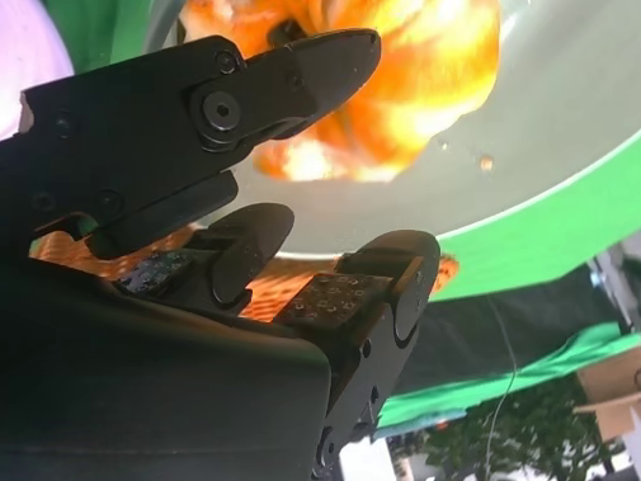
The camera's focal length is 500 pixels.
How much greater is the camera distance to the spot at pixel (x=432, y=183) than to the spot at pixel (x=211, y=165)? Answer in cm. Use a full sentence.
The front-to-back separation from the spot at pixel (x=211, y=165) back to the spot at pixel (x=432, y=183) is 18.3 centimetres.
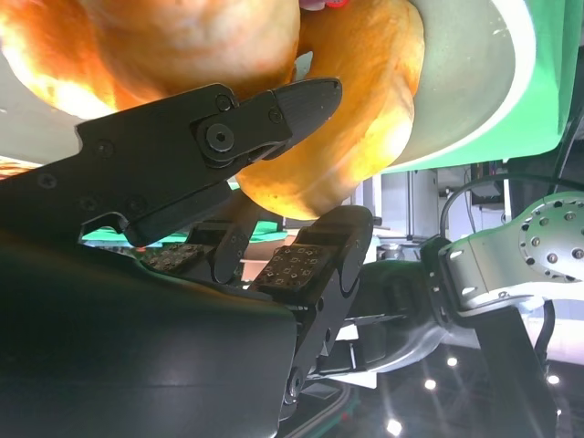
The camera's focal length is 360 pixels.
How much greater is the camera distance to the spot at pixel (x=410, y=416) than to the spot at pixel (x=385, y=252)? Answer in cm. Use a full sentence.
The front-to-back separation from the spot at pixel (x=385, y=252) back to the spot at pixel (x=410, y=416) is 116.1 centimetres.
